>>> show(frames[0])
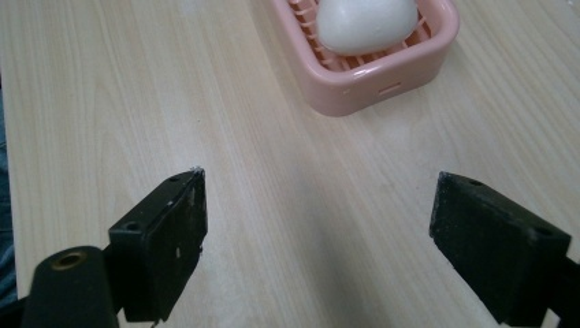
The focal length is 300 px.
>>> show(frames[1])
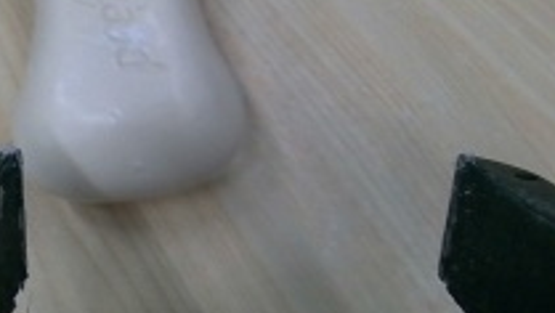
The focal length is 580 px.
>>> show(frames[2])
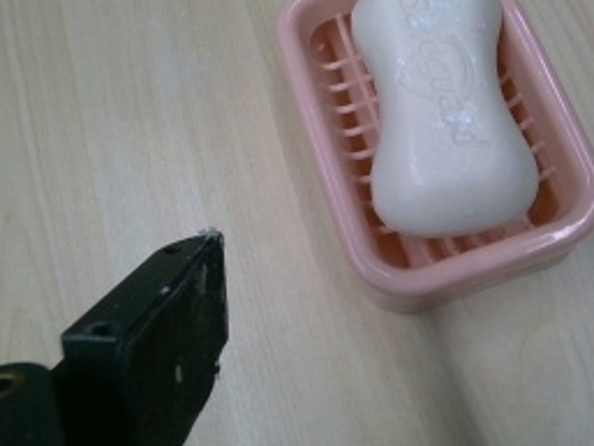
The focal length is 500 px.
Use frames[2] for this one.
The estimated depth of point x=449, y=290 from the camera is 15.0 cm.
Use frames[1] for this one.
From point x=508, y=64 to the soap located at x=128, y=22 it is 10.4 cm.
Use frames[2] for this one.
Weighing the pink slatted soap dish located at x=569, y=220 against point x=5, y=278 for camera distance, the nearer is the pink slatted soap dish located at x=569, y=220.
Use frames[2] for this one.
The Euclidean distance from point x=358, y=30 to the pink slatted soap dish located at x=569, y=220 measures 9.0 cm.
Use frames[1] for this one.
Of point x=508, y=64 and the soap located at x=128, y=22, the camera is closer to the soap located at x=128, y=22.
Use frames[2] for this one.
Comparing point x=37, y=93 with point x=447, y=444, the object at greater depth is point x=37, y=93.
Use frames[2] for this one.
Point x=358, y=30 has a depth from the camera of 16.4 cm.
